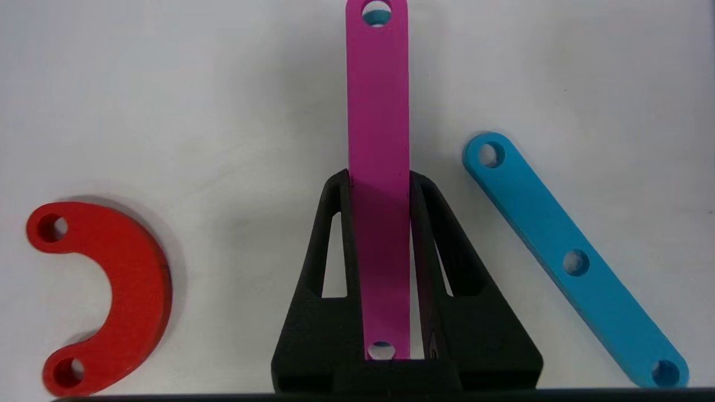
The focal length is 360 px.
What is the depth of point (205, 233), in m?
0.133
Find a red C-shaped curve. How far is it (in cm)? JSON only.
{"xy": [105, 236], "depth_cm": 12.5}
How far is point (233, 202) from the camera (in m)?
0.134
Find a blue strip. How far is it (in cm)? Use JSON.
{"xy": [649, 359], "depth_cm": 12.6}
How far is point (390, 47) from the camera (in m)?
0.108
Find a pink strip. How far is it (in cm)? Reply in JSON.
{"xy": [378, 74], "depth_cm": 10.9}
